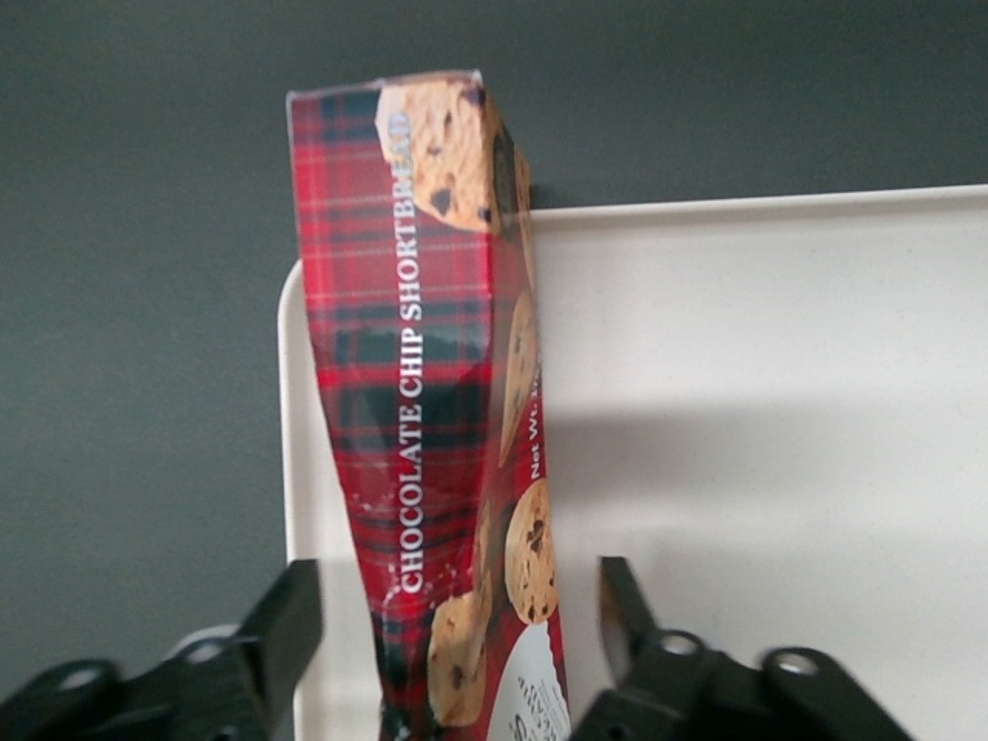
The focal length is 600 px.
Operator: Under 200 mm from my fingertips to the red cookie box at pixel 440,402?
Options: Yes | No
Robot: Yes
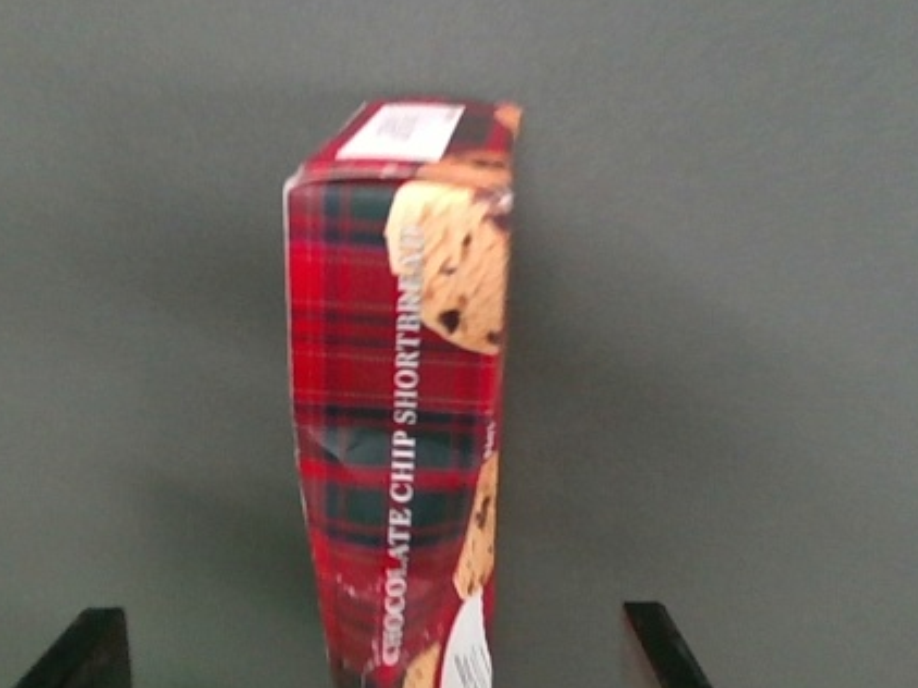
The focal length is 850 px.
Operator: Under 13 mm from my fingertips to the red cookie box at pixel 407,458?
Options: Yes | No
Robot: No
